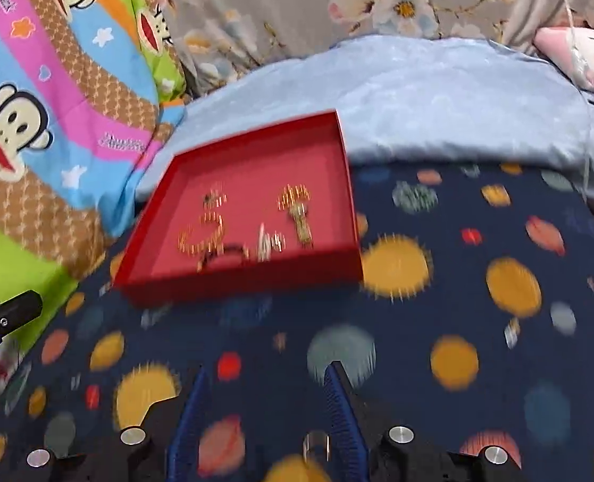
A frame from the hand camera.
Which is at a greater distance from the camera, pixel (221, 146) or pixel (492, 442)? Tell me briefly.
It's pixel (221, 146).
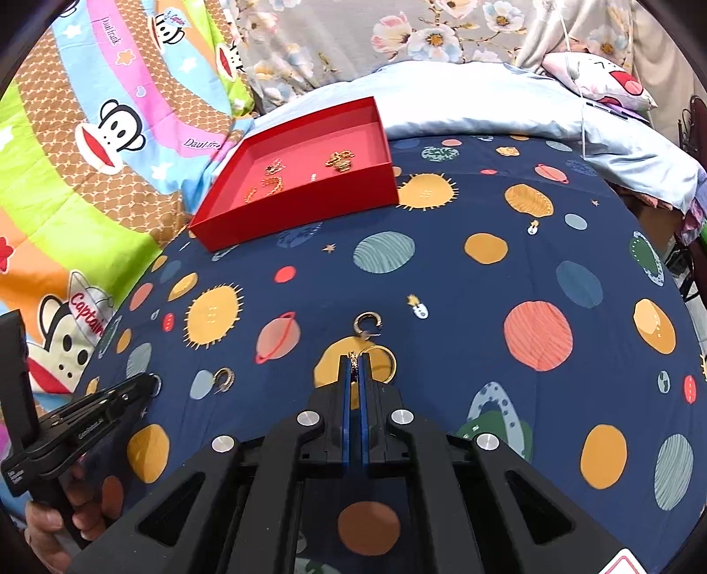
Which is at a greater distance from the camera, pixel (518, 107) or pixel (144, 310)? Tell me briefly.
It's pixel (518, 107).
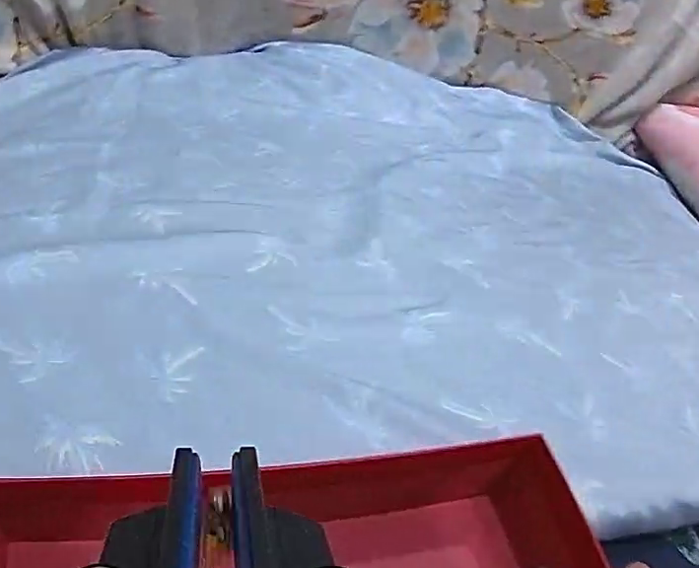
Which is at a greater distance from the camera, pixel (493, 209) or pixel (438, 292)? Tell me briefly.
It's pixel (493, 209).
